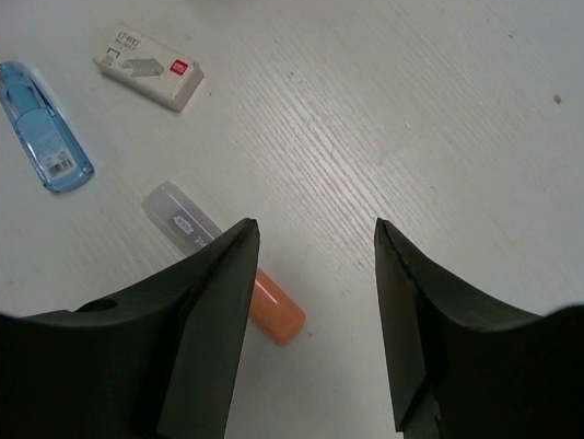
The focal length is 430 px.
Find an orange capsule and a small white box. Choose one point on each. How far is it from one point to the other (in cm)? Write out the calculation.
Orange capsule: pixel (276, 312), depth ~ 24.3 cm
Small white box: pixel (150, 67), depth ~ 25.4 cm
Difference in the image plane ~ 16.2 cm
Depth difference = 25.4 - 24.3 = 1.1 cm
Distance = sqrt(difference in the image plane**2 + depth difference**2) = sqrt(16.2**2 + 1.1**2) = 16.2 cm
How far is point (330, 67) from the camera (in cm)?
28.4
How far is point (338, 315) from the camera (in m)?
0.26
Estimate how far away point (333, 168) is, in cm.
27.5
